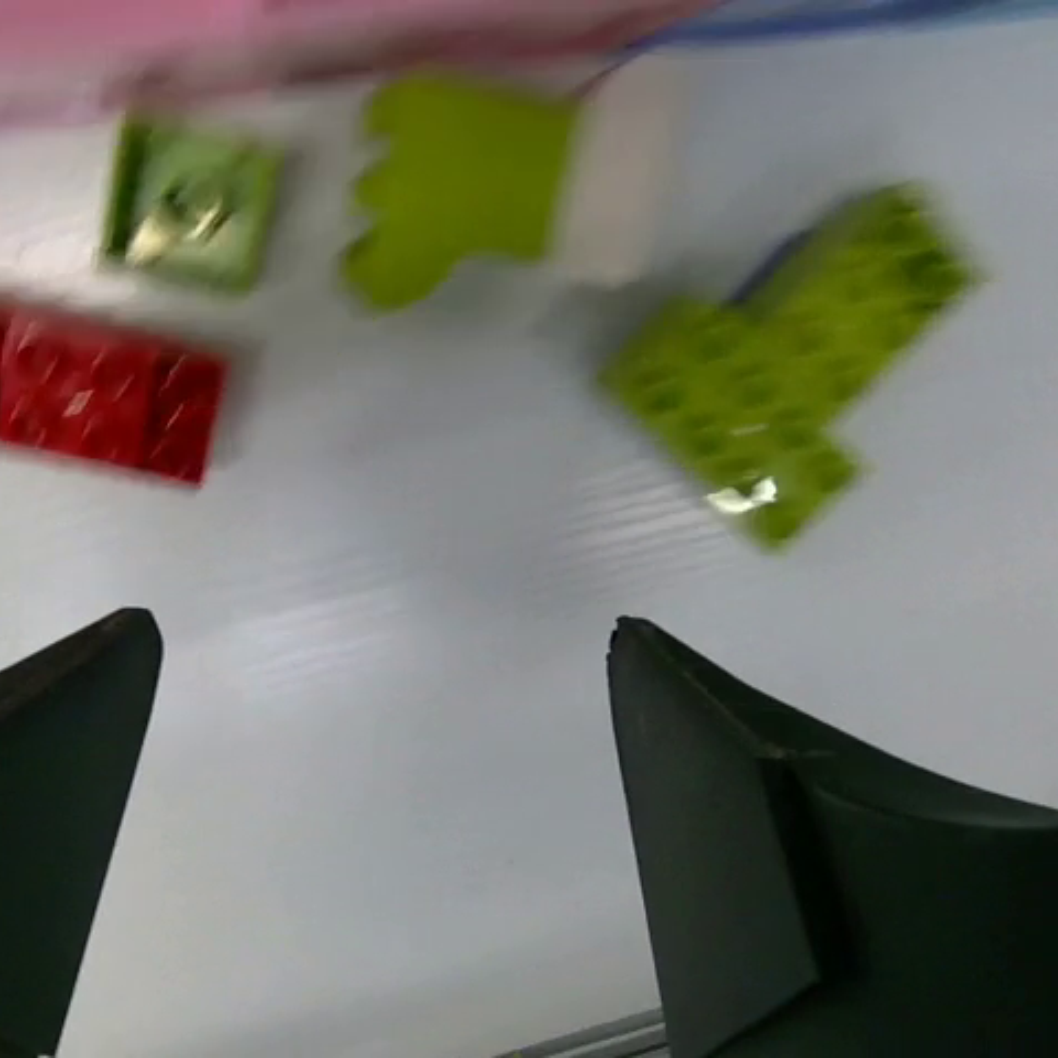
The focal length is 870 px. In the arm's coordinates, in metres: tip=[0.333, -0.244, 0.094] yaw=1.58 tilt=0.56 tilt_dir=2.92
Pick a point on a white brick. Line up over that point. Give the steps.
White brick: at (624, 177)
Going straight down, the gripper lands at: (342, 494)
Offset right in the image ≈ 0.058 m
Offset up in the image ≈ 0.076 m
Image right, in the arm's axes = (cos(yaw), sin(yaw)) = (cos(1.58), sin(1.58)) = (-0.009, 1.000)
Image up, in the arm's axes = (-sin(yaw), cos(yaw)) = (-1.000, -0.009)
Move = offset right · image right + offset up · image up = 0.058 · (-0.009, 1.000) + 0.076 · (-1.000, -0.009) = (-0.077, 0.057) m
Goal = tip + move = (0.333, -0.244) + (-0.077, 0.057) = (0.256, -0.187) m
Distance to move = √((-0.077)² + 0.057²) = 0.096 m
Lined up to begin with (within 0.02 m)? 0.096 ≥ 0.02, so no
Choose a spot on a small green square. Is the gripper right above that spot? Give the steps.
Small green square: at (192, 203)
Going straight down, the gripper lands at: (342, 494)
Offset right in the image ≈ -0.031 m
Offset up in the image ≈ 0.071 m
Image right, in the arm's axes = (cos(yaw), sin(yaw)) = (cos(1.58), sin(1.58)) = (-0.009, 1.000)
Image up, in the arm's axes = (-sin(yaw), cos(yaw)) = (-1.000, -0.009)
Move = offset right · image right + offset up · image up = -0.031 · (-0.009, 1.000) + 0.071 · (-1.000, -0.009) = (-0.071, -0.032) m
Goal = tip + move = (0.333, -0.244) + (-0.071, -0.032) = (0.262, -0.276) m
Distance to move = √((-0.071)² + (-0.032)²) = 0.078 m
Lined up (within 0.02 m)? 0.078 ≥ 0.02, so no
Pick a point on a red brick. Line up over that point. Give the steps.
Red brick: at (73, 391)
Going straight down, the gripper lands at: (342, 494)
Offset right in the image ≈ -0.061 m
Offset up in the image ≈ 0.033 m
Image right, in the arm's axes = (cos(yaw), sin(yaw)) = (cos(1.58), sin(1.58)) = (-0.009, 1.000)
Image up, in the arm's axes = (-sin(yaw), cos(yaw)) = (-1.000, -0.009)
Move = offset right · image right + offset up · image up = -0.061 · (-0.009, 1.000) + 0.033 · (-1.000, -0.009) = (-0.032, -0.061) m
Goal = tip + move = (0.333, -0.244) + (-0.032, -0.061) = (0.301, -0.305) m
Distance to move = √((-0.032)² + (-0.061)²) = 0.069 m
Lined up to begin with (within 0.02 m)? 0.069 ≥ 0.02, so no
